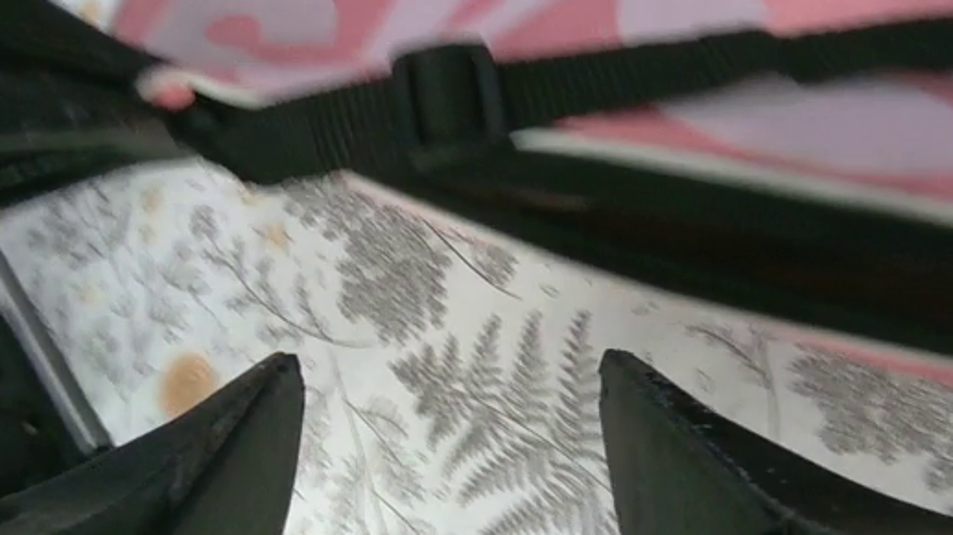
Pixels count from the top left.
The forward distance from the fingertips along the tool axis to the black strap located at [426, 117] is 52 millimeters.
